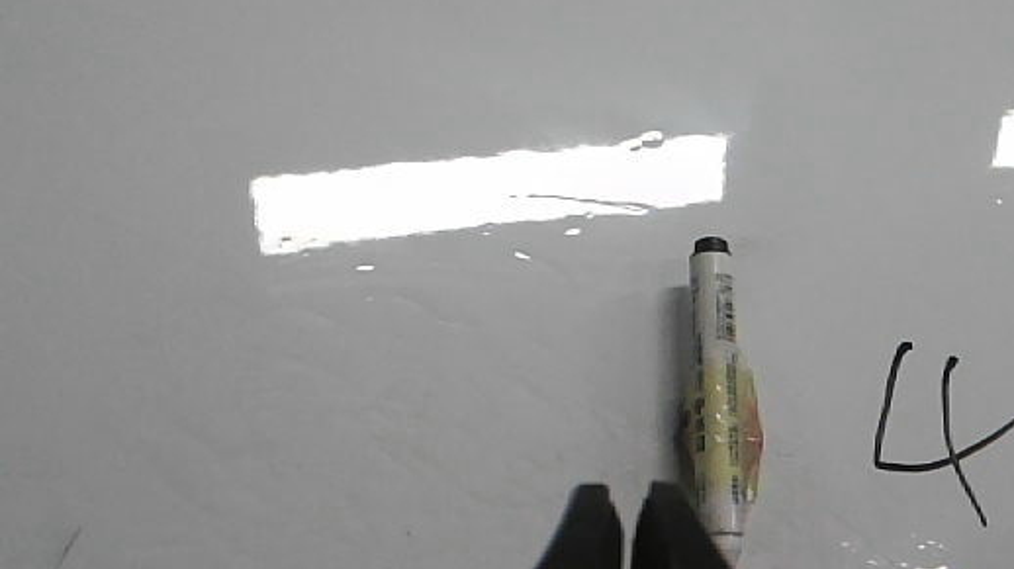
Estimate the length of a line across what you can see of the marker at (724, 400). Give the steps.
Physical span ≈ 2.4 cm
Opposite edges: (686, 400), (756, 400)
Apparent span = 756 - 686 = 70 px
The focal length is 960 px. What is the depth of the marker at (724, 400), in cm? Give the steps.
Distance = focal length × physical span / apparent span = 960 × 2.4 / 70 = 32.9 cm
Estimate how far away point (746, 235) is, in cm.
36.2
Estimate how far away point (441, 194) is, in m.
0.337
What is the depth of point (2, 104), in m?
0.303
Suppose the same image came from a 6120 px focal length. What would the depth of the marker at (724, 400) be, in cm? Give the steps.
Distance = focal length × physical span / apparent span = 6120 × 2.4 / 70 = 209.8 cm
